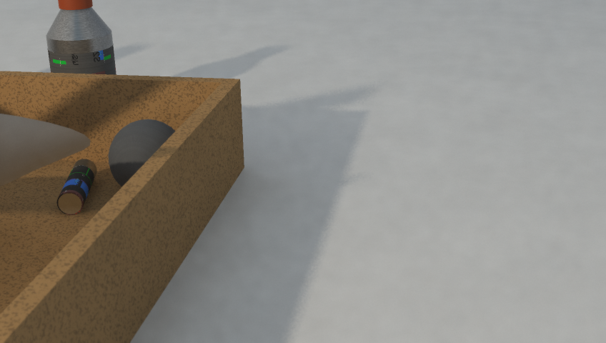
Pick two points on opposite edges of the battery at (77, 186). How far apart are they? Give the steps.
True size ≈ 1.7 cm
Opposite edges: (66, 181), (88, 192)
Size in the image = √((88 − 66)² + (192 − 181)²) = 25 px
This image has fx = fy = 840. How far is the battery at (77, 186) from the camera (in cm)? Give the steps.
Depth = focal length × true size / size in the image = 840 × 1.7 / 25 = 57.1 cm
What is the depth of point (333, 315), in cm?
47.6
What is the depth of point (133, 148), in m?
0.596
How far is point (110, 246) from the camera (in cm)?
42.0
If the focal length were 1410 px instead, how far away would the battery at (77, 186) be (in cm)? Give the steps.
Depth = focal length × true size / size in the image = 1410 × 1.7 / 25 = 95.9 cm
